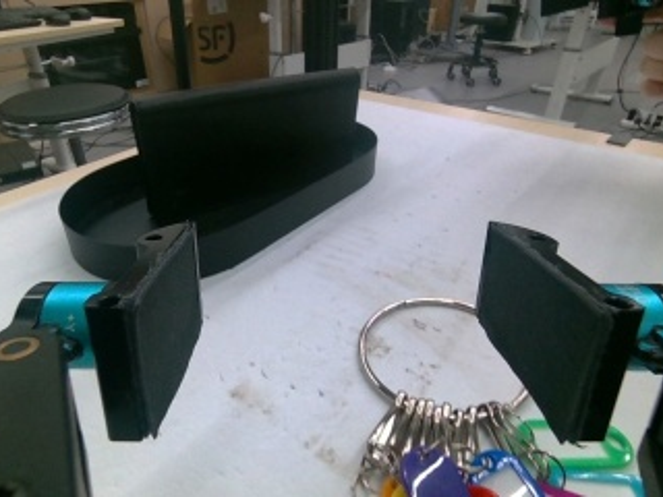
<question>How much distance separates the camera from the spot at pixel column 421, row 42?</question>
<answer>About 377.9 cm.</answer>
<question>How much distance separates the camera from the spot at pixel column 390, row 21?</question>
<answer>About 356.9 cm.</answer>
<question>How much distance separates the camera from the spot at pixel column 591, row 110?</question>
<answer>About 268.2 cm.</answer>
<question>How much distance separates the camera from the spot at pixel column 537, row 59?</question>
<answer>About 393.9 cm.</answer>
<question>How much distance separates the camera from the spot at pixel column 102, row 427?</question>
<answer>About 19.3 cm.</answer>
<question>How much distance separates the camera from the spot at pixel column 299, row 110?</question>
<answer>About 36.1 cm.</answer>
